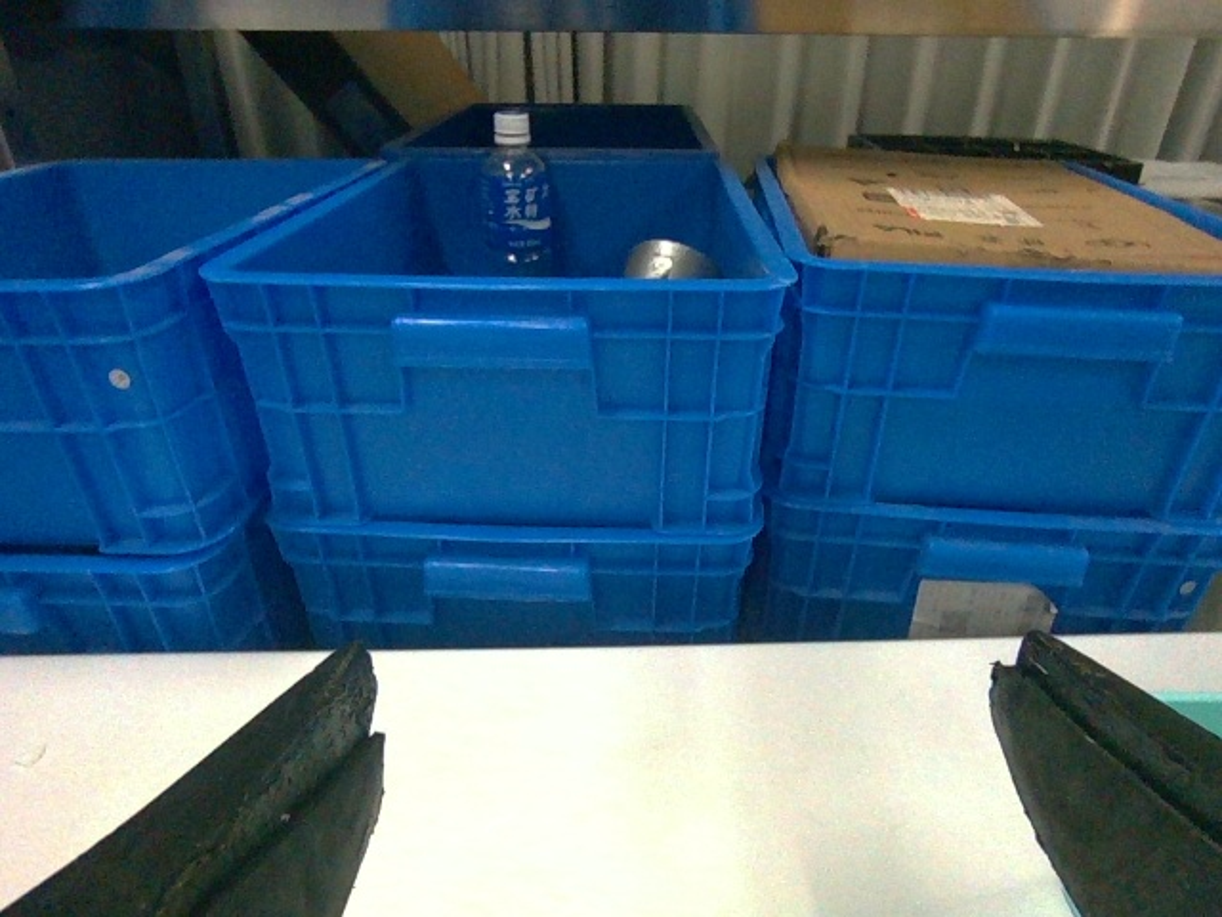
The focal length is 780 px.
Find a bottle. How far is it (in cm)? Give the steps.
Location: (516, 190)
Endpoints: (481, 195), (550, 192)
Apparent span = sqrt((550 - 481)^2 + (195 - 192)^2) = 69 px
Physical span ≈ 6.0 cm
Distance = focal length * physical span / apparent span = 780 * 6.0 / 69 = 67.8 cm
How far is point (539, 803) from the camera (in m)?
0.37
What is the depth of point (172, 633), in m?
0.47
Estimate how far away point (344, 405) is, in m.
0.43
